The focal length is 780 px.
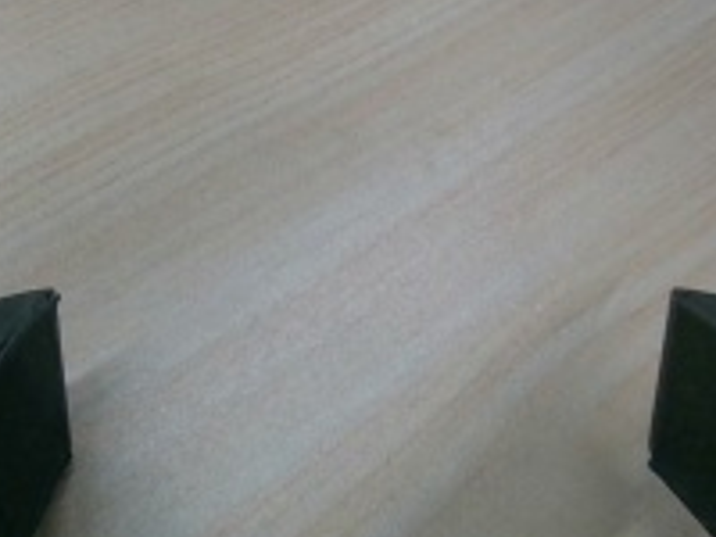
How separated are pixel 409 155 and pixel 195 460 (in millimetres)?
62

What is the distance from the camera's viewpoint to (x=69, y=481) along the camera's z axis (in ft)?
0.33

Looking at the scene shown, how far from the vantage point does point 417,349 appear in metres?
0.12

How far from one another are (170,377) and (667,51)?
0.11 m

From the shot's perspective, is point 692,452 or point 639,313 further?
point 639,313

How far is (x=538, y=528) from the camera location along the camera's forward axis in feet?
0.35

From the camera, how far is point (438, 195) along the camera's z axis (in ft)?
0.43

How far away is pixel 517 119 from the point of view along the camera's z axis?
0.14 meters

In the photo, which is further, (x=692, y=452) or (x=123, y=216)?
(x=123, y=216)

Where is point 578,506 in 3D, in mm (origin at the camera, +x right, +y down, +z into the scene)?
(30, 33, 109)

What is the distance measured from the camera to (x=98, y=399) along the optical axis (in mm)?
104

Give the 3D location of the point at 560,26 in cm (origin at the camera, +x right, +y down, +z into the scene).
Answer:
(3.9, -4.7, 15.5)

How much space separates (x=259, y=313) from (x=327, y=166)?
1.16 inches

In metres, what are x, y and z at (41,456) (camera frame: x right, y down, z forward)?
(-0.034, 0.020, 0.080)

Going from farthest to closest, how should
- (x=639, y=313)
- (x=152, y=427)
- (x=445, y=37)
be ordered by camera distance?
(x=445, y=37) > (x=639, y=313) > (x=152, y=427)

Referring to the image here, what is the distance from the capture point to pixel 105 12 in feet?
0.46

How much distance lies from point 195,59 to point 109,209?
3.4 centimetres

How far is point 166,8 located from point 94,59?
1.8cm

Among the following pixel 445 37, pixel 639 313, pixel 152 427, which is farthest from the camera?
pixel 445 37

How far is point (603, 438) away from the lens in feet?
0.38

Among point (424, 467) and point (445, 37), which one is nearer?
point (424, 467)

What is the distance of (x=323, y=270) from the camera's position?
0.394 feet
